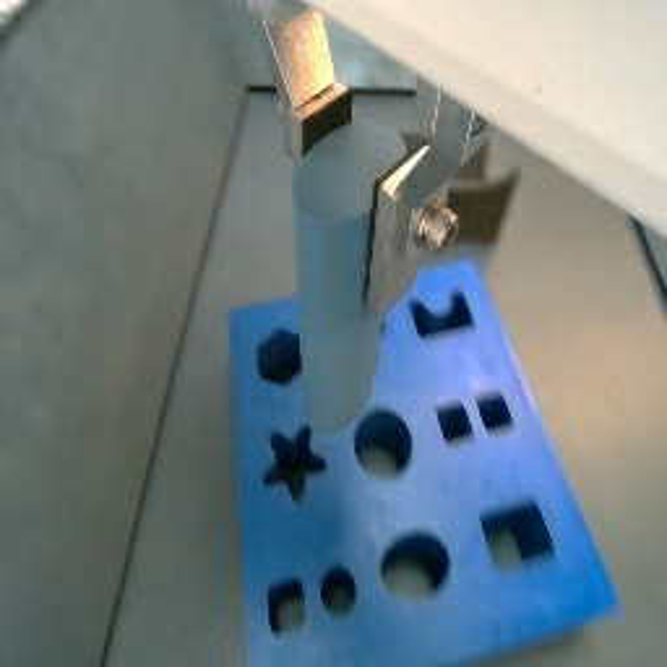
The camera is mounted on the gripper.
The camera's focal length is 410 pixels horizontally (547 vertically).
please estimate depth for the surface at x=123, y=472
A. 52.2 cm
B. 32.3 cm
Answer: B
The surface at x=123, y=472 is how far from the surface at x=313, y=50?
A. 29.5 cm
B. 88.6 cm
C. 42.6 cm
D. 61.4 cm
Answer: A
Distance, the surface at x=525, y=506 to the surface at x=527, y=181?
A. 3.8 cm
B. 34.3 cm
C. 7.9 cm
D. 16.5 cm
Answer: B
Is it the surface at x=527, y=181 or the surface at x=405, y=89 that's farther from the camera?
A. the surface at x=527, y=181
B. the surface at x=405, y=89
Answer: B
